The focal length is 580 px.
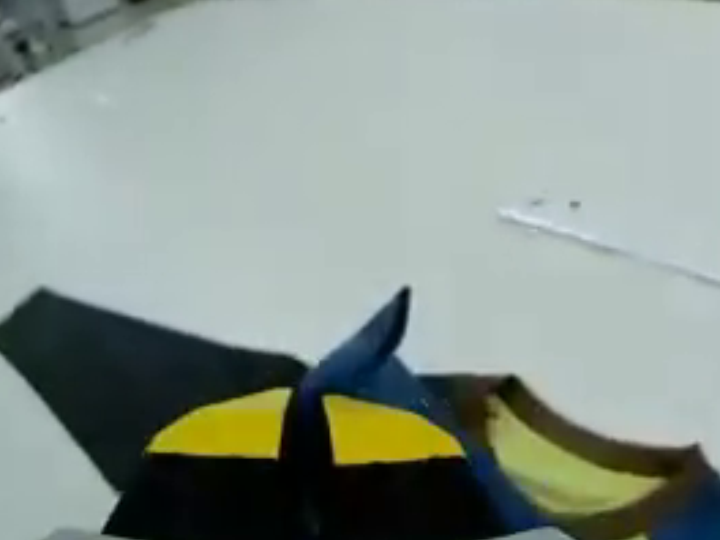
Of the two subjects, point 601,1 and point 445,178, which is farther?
point 601,1

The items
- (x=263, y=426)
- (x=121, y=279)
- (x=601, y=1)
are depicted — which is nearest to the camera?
(x=263, y=426)

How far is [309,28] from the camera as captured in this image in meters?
1.072

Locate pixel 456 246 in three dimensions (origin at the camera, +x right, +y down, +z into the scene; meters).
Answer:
(0.076, -0.017, 0.455)

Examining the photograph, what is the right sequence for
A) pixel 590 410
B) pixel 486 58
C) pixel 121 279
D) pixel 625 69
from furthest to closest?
1. pixel 486 58
2. pixel 625 69
3. pixel 121 279
4. pixel 590 410

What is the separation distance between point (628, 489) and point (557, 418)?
0.062 m

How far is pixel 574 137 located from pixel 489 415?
32.6 cm

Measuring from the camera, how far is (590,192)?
461 mm

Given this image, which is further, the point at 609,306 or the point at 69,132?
the point at 69,132

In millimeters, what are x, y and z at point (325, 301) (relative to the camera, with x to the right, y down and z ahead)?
(-26, 24, 444)

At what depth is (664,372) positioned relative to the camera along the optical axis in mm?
312

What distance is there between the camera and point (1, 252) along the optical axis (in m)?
0.629

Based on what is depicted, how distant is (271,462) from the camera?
8.5 centimetres

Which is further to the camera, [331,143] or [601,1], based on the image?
[601,1]

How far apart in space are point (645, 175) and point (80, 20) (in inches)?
269.07

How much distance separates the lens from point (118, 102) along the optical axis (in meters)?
1.003

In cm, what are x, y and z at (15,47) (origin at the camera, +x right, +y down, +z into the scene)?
(-361.0, -217.7, 493.0)

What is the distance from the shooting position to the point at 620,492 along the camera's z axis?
0.855 ft

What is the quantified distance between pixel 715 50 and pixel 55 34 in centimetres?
671.3

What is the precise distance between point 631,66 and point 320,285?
1.515 ft

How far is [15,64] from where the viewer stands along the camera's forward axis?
4845 millimetres

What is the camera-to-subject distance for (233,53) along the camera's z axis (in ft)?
3.509

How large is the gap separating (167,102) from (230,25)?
0.481 meters
